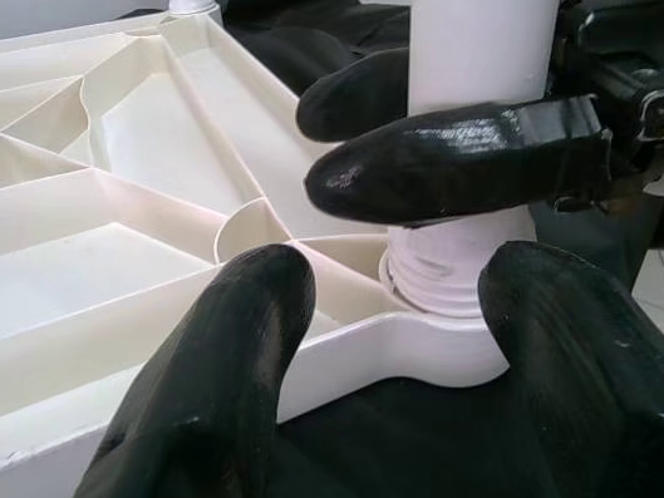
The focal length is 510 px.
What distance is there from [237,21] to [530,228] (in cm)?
45.5

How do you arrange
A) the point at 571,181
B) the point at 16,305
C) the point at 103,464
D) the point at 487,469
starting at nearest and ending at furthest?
the point at 103,464 → the point at 571,181 → the point at 487,469 → the point at 16,305

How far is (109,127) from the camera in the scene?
1.071 ft

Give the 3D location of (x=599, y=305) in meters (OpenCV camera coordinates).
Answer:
(0.037, 0.008, 0.068)

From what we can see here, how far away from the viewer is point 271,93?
12.12 inches

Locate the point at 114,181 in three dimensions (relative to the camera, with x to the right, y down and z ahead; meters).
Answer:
(-0.099, -0.031, 0.237)

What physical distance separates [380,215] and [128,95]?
312 mm

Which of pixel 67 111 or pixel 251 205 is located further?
pixel 67 111

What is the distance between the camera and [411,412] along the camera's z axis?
16.9cm

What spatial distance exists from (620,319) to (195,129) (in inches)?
11.50

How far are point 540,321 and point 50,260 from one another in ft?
0.697

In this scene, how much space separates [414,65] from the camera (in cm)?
12.8

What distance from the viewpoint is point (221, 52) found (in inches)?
15.47

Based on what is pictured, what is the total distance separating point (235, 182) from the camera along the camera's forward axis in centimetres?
25.9

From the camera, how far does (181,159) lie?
0.287m

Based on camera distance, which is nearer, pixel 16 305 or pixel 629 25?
pixel 629 25

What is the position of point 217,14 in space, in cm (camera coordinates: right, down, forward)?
(-9.9, -20.5, 44.6)

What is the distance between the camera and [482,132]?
0.351ft

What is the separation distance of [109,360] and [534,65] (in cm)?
15.4

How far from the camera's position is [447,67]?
0.392 feet

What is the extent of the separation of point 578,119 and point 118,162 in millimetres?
250

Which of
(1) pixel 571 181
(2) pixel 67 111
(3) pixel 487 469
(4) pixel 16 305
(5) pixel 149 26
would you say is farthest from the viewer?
(5) pixel 149 26

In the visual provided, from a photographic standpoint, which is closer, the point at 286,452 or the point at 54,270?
the point at 286,452
